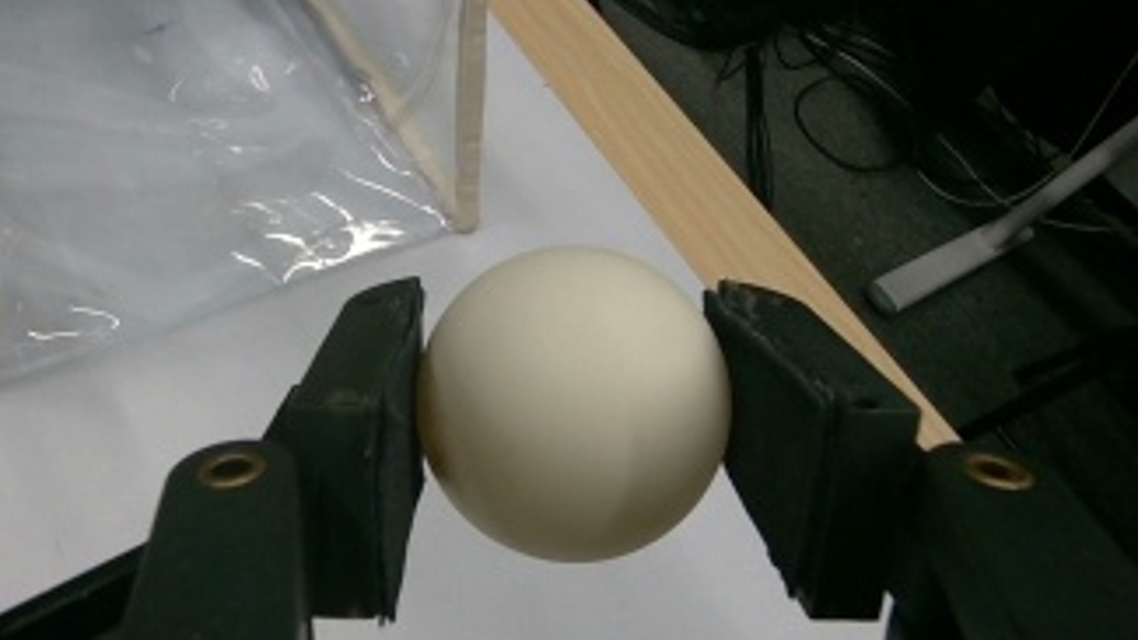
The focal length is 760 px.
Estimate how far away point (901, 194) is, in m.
1.463
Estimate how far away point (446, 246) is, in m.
0.355
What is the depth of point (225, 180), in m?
0.342
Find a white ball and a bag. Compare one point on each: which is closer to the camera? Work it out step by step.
White ball: at (572, 372), depth ≈ 8.2 cm
Bag: at (124, 99), depth ≈ 35.1 cm
Depths: 8.2 < 35.1
Closer: white ball
